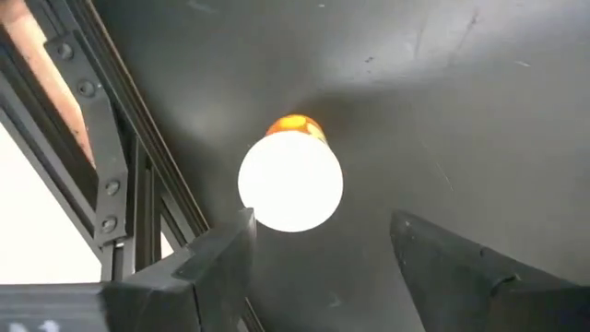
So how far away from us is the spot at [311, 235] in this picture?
approx. 8.8in
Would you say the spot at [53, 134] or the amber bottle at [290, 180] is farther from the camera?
the spot at [53, 134]
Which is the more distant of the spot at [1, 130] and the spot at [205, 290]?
the spot at [1, 130]
